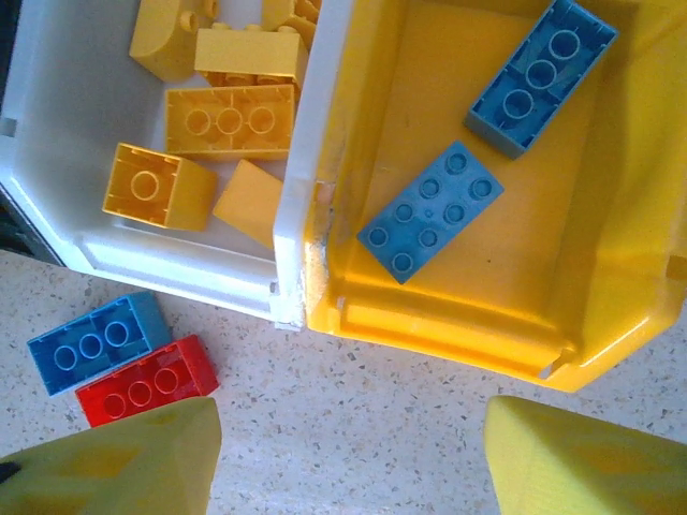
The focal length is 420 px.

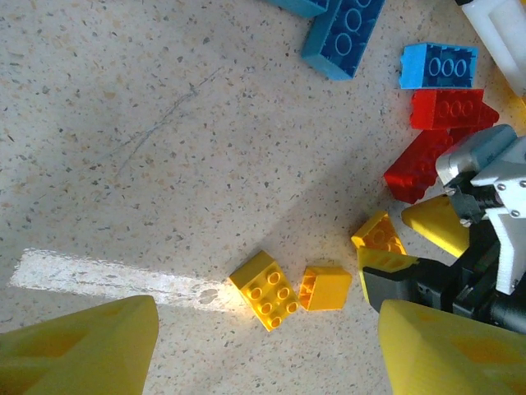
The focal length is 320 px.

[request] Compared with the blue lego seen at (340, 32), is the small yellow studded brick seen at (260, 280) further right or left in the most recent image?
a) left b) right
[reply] a)
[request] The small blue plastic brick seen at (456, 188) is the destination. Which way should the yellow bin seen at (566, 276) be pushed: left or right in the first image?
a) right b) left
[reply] b)
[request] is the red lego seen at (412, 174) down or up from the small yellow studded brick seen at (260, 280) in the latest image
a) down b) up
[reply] b)
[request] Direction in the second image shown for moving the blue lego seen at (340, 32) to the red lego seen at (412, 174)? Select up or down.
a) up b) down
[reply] b)
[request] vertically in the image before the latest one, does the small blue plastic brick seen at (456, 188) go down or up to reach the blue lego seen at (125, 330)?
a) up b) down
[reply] b)
